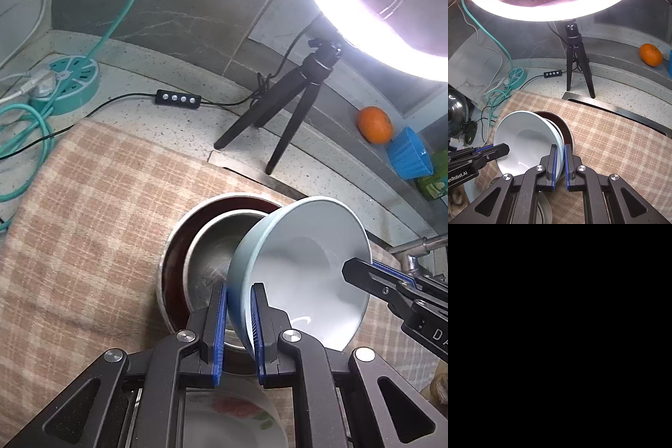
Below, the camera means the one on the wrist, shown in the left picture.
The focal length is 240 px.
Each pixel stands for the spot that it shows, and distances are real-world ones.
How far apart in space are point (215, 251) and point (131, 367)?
129 mm

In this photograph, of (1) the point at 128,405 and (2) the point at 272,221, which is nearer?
(1) the point at 128,405

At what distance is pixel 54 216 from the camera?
191 millimetres

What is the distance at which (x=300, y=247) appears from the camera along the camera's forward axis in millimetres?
160

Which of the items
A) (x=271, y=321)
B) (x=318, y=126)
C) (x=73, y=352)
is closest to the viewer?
(x=271, y=321)

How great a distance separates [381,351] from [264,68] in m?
0.50

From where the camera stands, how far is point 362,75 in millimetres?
349

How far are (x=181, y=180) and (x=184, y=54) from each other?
8.51 inches

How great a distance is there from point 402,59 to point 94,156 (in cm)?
33.9

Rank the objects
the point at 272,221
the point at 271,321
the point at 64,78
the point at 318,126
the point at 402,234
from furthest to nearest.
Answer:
the point at 402,234
the point at 318,126
the point at 64,78
the point at 272,221
the point at 271,321

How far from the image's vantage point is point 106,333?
0.18 m

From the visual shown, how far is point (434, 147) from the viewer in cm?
40.2

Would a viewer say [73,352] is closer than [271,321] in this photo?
No

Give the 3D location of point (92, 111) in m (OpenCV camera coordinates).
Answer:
(-0.175, -0.147, 0.254)

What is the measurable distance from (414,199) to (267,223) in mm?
529

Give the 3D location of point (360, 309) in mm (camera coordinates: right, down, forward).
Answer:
(103, 65, 151)

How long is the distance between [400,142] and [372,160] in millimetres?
78

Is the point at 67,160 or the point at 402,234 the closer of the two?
the point at 67,160

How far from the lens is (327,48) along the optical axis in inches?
6.99

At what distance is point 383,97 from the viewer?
1.198 ft

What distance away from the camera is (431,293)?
0.12 metres

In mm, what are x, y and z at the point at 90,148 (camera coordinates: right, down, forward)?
(-151, -85, 228)

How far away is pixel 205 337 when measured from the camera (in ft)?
0.26
